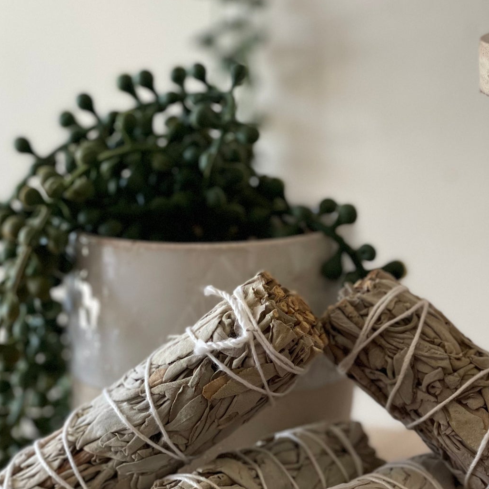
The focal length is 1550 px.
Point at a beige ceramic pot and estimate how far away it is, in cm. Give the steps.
Position in the image: (175, 300)
Edges: (68, 289), (348, 382)
Size in the image = sqrt((348 - 68)**2 + (382 - 289)**2) = 295 px
Real size ~ 11.0 cm
Distance = focal length * real size / size in the image = 1550 * 11.0 / 295 = 57.8 cm
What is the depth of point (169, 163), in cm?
58.4
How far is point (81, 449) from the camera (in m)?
0.53
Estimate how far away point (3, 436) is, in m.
0.61
